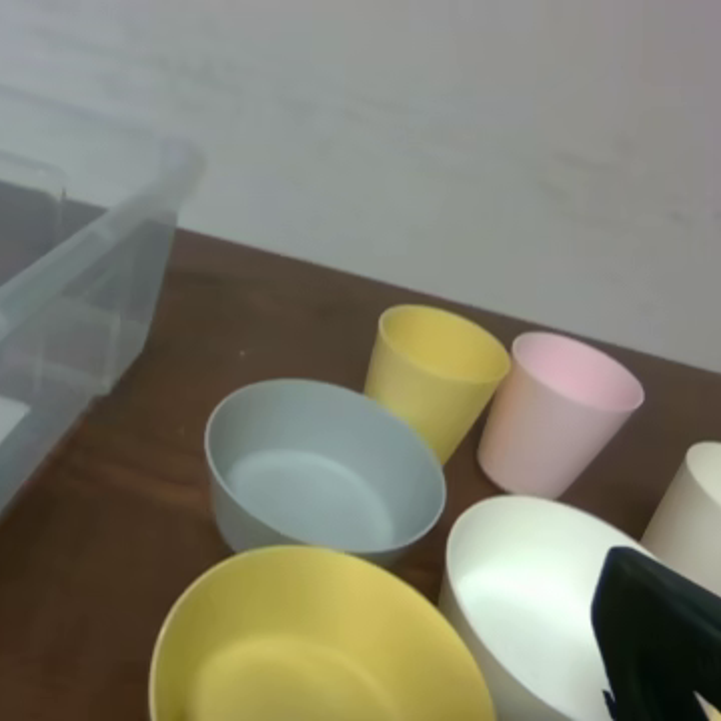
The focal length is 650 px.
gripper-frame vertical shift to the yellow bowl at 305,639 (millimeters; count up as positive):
-149
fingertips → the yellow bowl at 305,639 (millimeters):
196
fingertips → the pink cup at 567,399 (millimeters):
294
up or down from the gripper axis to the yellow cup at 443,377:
down
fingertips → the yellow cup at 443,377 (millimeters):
257
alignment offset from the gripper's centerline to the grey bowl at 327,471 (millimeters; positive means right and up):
[28, -141]
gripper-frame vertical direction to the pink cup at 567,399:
down
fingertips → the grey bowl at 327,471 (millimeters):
279
